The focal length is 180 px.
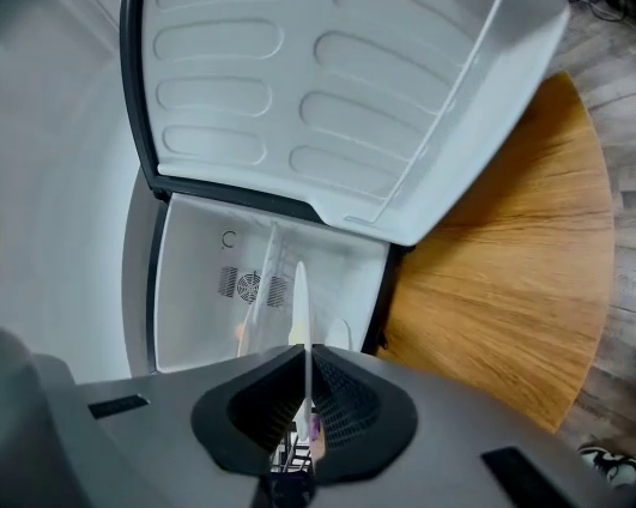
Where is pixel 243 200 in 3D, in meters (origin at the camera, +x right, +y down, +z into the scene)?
(-0.105, -0.076, 0.240)

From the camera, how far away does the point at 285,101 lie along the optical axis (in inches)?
6.00

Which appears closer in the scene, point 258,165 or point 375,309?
point 258,165

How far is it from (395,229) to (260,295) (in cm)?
26.8

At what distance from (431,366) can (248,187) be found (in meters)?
0.359

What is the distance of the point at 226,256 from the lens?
19.06 inches

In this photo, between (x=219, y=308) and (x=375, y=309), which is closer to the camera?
(x=375, y=309)

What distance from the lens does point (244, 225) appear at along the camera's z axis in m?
0.468

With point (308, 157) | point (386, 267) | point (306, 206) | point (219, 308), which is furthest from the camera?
point (219, 308)

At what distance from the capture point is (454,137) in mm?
159

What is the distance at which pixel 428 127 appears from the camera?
0.525 ft

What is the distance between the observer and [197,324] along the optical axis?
0.424 m

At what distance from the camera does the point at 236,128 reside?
0.566ft

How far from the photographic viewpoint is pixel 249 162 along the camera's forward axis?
0.675 feet

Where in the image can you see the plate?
(298, 298)

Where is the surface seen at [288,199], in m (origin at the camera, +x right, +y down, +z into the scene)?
(-0.041, -0.075, 0.240)

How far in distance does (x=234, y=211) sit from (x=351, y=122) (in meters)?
0.234

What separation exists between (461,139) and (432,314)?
240 mm
